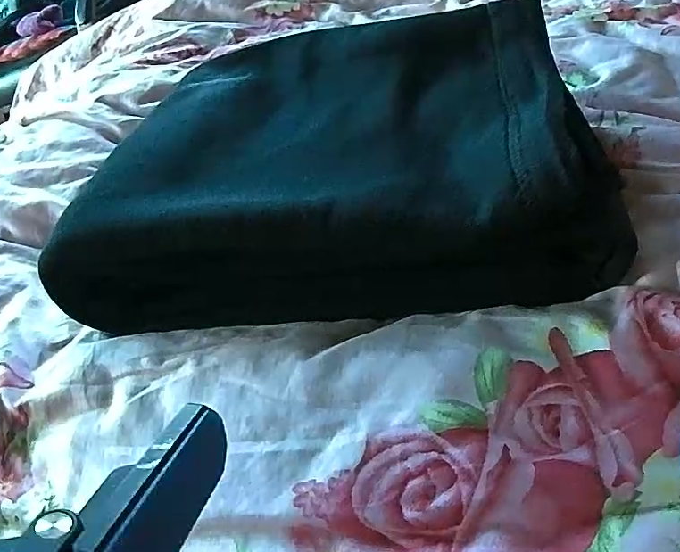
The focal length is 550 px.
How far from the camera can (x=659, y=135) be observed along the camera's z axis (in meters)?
0.294

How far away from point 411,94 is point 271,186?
107 millimetres

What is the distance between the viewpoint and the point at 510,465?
0.172m

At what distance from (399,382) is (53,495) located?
178mm

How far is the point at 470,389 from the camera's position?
0.635ft

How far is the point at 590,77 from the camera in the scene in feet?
1.175

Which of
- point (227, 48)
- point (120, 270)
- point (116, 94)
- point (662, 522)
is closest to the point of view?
point (662, 522)

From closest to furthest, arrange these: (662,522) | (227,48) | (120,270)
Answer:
(662,522), (120,270), (227,48)

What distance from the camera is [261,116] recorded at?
12.58 inches

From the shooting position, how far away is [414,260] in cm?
22.3

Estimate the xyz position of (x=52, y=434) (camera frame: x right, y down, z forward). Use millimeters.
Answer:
(-150, 80, 245)

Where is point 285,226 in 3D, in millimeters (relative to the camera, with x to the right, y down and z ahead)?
(-23, -20, 231)

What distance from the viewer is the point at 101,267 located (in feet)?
0.819

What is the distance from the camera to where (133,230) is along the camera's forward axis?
243 millimetres

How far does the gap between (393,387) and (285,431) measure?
1.72 inches

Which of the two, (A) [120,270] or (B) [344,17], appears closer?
(A) [120,270]

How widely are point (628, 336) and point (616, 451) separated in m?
0.050

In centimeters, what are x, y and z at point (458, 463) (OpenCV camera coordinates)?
(3.8, 6.4, 17.5)

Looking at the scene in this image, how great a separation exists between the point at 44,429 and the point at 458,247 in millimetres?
226

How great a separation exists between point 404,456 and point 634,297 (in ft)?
0.389

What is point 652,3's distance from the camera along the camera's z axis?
430 mm

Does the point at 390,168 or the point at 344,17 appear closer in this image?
the point at 390,168
